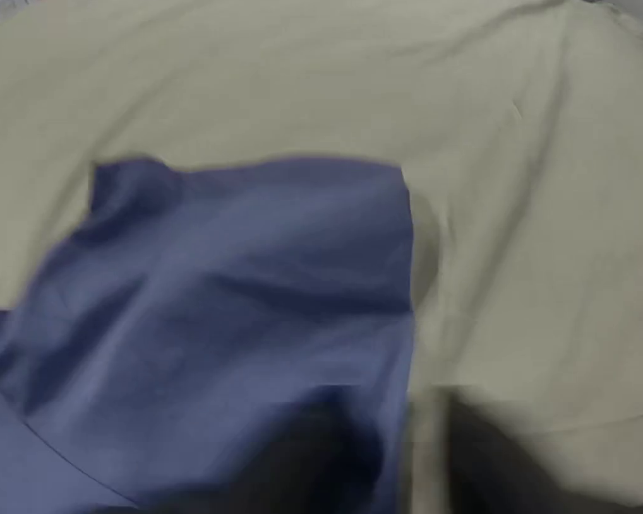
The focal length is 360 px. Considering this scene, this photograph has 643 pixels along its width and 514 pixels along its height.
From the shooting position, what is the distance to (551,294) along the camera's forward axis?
148 mm

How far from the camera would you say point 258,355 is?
0.383 feet

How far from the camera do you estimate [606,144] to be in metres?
0.21

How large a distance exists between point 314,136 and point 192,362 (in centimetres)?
14.8

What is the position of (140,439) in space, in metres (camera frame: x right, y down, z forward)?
(-0.063, 0.060, 0.103)

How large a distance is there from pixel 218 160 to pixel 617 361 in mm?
239

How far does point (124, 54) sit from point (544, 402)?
0.43m

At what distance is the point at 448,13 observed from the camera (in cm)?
32.9

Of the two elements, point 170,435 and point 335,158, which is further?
point 335,158

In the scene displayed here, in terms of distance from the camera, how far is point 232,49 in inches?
10.98

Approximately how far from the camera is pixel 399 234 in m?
0.12

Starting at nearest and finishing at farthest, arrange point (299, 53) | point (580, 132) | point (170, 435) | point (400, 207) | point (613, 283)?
point (170, 435) < point (400, 207) < point (613, 283) < point (580, 132) < point (299, 53)

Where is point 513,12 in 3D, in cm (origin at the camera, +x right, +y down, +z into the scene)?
(23.7, -32.3, 34.9)

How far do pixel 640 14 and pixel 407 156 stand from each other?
2.84 m

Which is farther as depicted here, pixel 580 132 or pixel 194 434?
pixel 580 132

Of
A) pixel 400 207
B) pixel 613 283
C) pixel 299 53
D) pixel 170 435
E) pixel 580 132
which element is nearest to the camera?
pixel 170 435

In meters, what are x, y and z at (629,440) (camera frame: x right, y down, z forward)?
(0.134, 0.088, 0.107)

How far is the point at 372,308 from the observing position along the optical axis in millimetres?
122

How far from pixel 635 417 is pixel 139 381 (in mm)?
208

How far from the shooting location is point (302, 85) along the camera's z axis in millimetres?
241

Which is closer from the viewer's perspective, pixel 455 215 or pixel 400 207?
pixel 400 207

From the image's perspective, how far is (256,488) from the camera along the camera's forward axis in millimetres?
67

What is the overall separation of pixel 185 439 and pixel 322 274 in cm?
7.2
